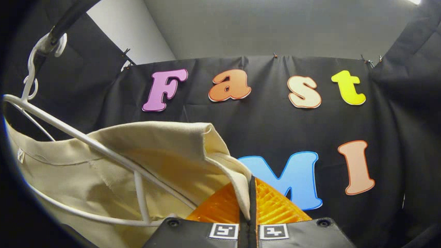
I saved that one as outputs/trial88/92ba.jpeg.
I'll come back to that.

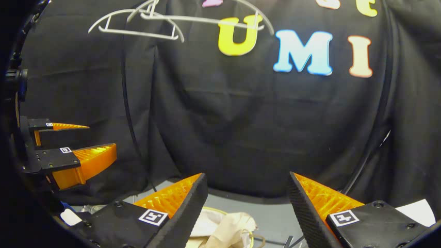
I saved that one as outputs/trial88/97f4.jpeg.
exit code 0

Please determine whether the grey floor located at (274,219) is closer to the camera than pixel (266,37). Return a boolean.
False

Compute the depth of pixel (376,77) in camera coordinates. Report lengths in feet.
2.0 ft.

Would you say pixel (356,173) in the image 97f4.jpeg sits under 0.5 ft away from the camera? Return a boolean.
False

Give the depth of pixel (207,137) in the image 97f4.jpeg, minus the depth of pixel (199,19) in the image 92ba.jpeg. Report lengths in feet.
-2.2 ft.

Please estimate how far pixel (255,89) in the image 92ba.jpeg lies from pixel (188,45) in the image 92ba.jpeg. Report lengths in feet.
6.8 ft.

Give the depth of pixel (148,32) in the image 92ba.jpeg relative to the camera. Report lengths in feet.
6.2 ft.

